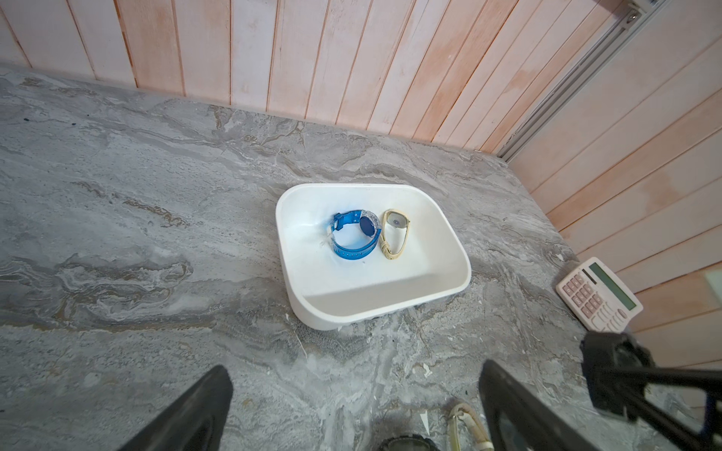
The depth of pixel column 255, row 66 is 42.0 cm.
With pixel column 233, row 233 set to zero depth, pixel column 517, row 104 sits at 33.3 cm.
Seen from the camera, pixel column 135, row 247 lies at a depth of 26.1 cm.
Pixel column 429, row 378 is at a depth of 29.8 cm.
The camera is separated from pixel column 225, row 410 by 8.9 cm.
From the lens, pixel column 502, row 93 is about 60.6 cm away.
